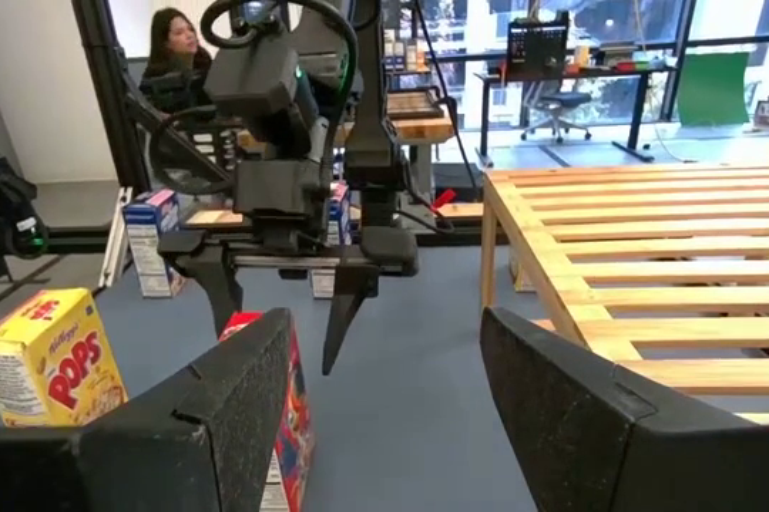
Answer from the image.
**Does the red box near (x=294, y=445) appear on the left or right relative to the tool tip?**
left

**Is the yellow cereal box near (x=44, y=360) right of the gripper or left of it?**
left

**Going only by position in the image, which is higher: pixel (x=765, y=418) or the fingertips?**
the fingertips

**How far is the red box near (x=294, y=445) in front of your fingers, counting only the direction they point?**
14.0 centimetres

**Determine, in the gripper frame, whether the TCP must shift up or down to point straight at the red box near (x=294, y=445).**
down

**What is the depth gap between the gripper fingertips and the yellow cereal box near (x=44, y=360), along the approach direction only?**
16.0 centimetres

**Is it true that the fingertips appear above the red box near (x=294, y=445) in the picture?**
yes

